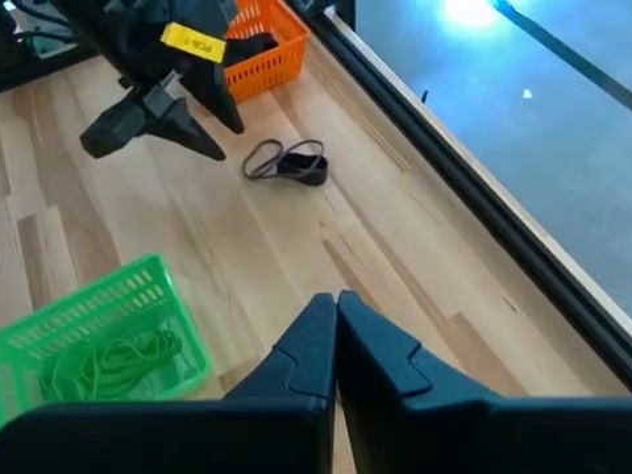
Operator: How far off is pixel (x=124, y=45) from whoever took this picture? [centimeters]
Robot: 30.7 cm, roughly.
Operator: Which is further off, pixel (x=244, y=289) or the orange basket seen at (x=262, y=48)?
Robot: The orange basket seen at (x=262, y=48), by depth.
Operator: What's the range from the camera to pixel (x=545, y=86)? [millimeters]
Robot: It's roughly 1674 mm from the lens.
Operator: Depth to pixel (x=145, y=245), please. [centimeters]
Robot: Depth: 41.0 cm.
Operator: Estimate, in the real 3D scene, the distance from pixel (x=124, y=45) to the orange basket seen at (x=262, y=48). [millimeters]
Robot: approx 223 mm
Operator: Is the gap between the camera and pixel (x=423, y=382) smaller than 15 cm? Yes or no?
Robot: Yes.
